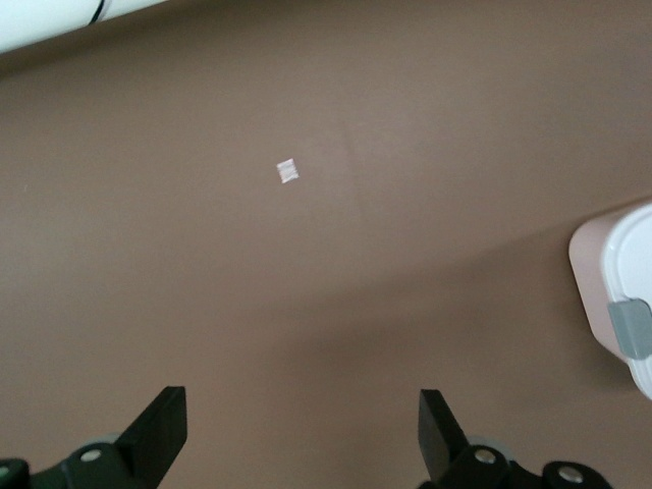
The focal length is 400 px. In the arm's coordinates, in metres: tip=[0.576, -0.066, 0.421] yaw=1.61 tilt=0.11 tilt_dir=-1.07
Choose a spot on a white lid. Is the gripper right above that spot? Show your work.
White lid: at (626, 264)
Where the gripper would land: (350, 251)
Gap right in the image ≈ 0.294 m
Gap up in the image ≈ 0.006 m (measured parallel to the ground, though from here the point appears below the landing spot)
Image right, in the arm's axes = (cos(yaw), sin(yaw)) = (cos(1.61), sin(1.61)) = (-0.039, 0.999)
Image up, in the arm's axes = (-sin(yaw), cos(yaw)) = (-0.999, -0.039)
Move = gap right * image right + gap up * image up = 0.294 * (-0.039, 0.999) + 0.006 * (-0.999, -0.039) = (-0.017, 0.293) m
New position = tip + move = (0.576, -0.066) + (-0.017, 0.293) = (0.559, 0.227) m
Length of the move = sqrt((-0.017)^2 + 0.293^2) = 0.293 m
Lined up (within 0.02 m)? 0.293 >= 0.02, so no
